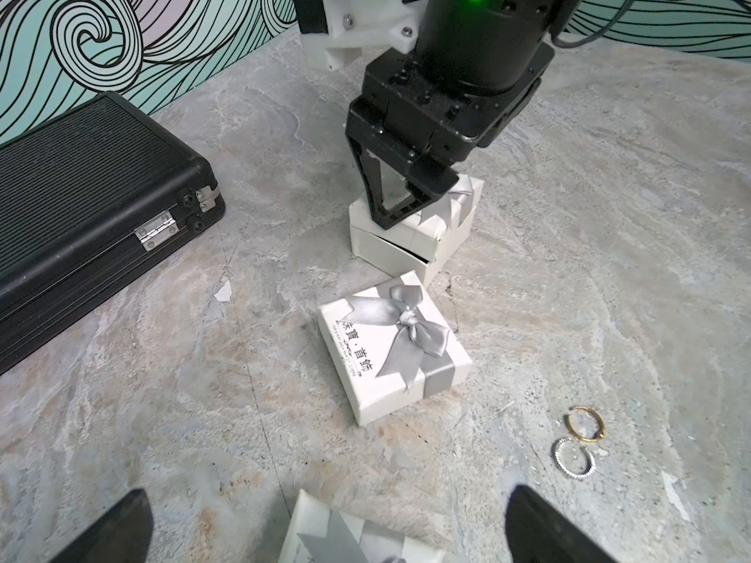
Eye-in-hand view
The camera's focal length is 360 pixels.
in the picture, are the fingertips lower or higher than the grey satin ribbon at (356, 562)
In the picture, the fingertips appear higher than the grey satin ribbon at (356, 562).
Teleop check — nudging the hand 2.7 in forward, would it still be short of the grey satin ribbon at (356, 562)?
nope
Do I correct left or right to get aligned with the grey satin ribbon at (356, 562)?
Right for the grey satin ribbon at (356, 562).
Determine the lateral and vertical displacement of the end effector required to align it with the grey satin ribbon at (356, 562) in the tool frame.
It's 0.5 in right and 3.5 in down in the gripper's frame.
